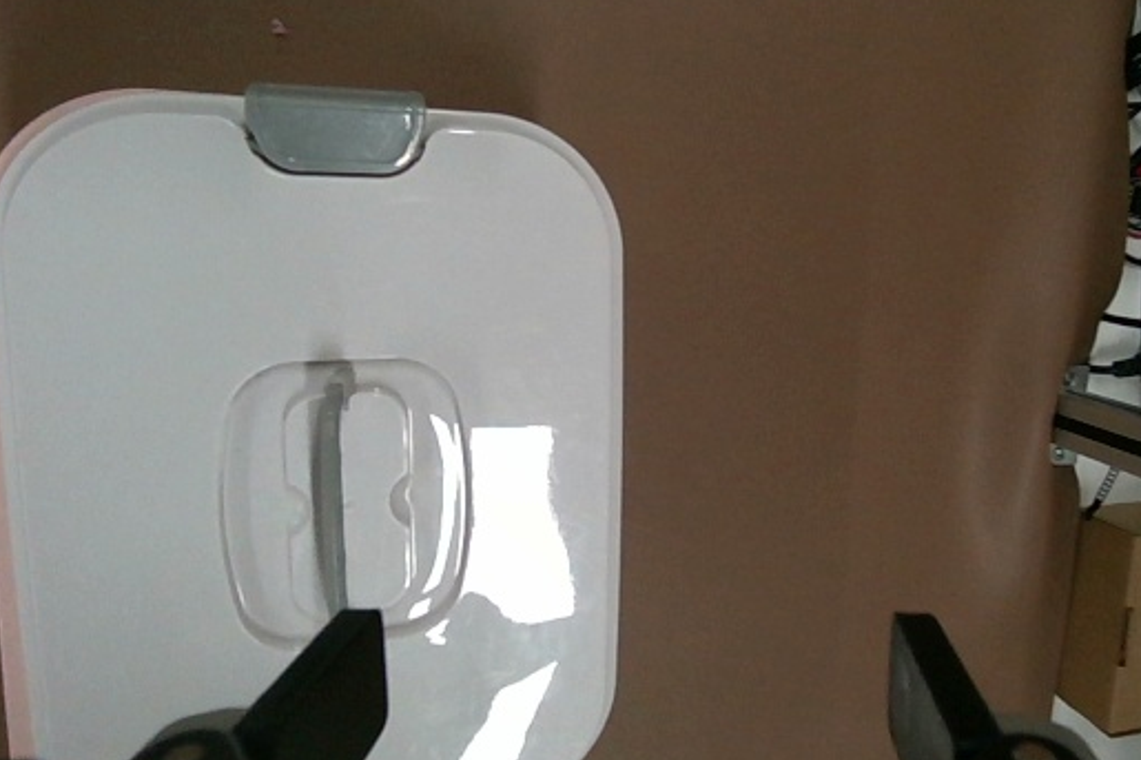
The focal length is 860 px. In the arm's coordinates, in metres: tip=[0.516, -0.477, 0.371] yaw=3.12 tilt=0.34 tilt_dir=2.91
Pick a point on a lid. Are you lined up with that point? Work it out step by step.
Lid: pixel (302, 371)
Going straight down, the gripper lands at: (500, 409)
Error right in the picture ~ -0.077 m
Error up in the picture ~ 0.023 m
Picture right, in the arm's axes = (cos(yaw), sin(yaw)) = (cos(3.12), sin(3.12)) = (-1.000, 0.022)
Picture up, in the arm's axes = (-sin(yaw), cos(yaw)) = (-0.022, -1.000)
Move = error right * picture right + error up * picture up = -0.077 * (-1.000, 0.022) + 0.023 * (-0.022, -1.000) = (0.076, -0.025) m
Goal = tip + move = (0.516, -0.477) + (0.076, -0.025) = (0.592, -0.502) m
Distance to move = sqrt(0.076**2 + (-0.025)**2) = 0.080 m
Lined up (within 0.02 m)? 0.080 >= 0.02, so no
